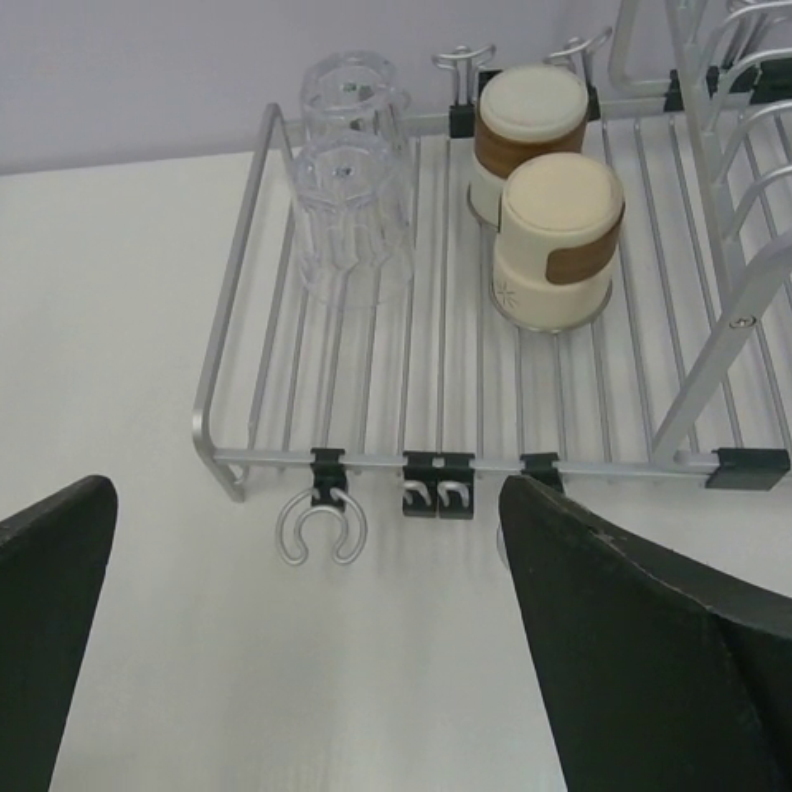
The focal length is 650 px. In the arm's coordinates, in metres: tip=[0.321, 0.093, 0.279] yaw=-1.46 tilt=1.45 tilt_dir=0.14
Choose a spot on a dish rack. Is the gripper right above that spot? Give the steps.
Dish rack: pixel (710, 378)
Spot straight below the gripper: (402, 684)
Offset right in the image ≈ 0.140 m
Offset up in the image ≈ 0.080 m
Image right, in the arm's axes = (cos(yaw), sin(yaw)) = (cos(-1.46), sin(-1.46)) = (0.111, -0.994)
Image up, in the arm's axes = (-sin(yaw), cos(yaw)) = (0.994, 0.111)
Move = offset right × image right + offset up × image up = 0.140 × (0.111, -0.994) + 0.080 × (0.994, 0.111) = (0.095, -0.130) m
New position = tip + move = (0.321, 0.093) + (0.095, -0.130) = (0.416, -0.037) m
Length of the move = √(0.095² + (-0.130)²) = 0.161 m
Lined up (within 0.02 m)? 0.161 ≥ 0.02, so no
